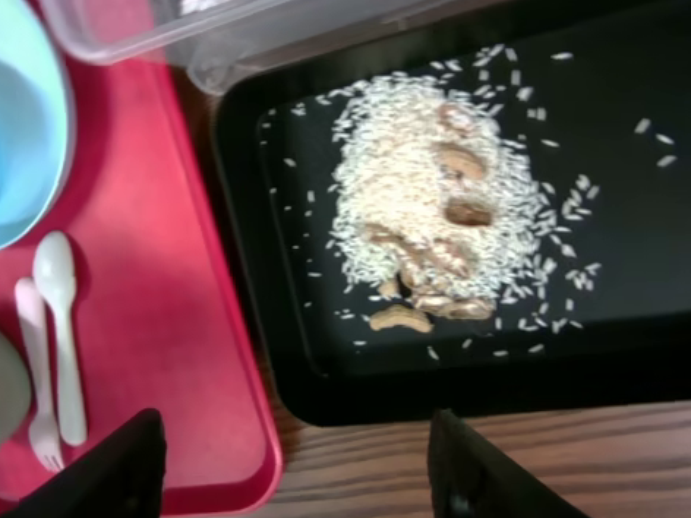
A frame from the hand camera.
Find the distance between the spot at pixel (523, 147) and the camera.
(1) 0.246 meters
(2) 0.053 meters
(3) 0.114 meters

1

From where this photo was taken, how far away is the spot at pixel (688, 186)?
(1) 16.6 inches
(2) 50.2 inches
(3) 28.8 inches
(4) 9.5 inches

4

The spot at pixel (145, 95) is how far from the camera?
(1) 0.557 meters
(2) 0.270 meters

2

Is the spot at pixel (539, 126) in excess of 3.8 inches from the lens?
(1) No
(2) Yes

2

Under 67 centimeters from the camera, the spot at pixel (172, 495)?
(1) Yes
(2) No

1

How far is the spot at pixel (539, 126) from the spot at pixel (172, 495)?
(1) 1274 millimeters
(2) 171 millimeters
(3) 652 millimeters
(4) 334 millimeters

4

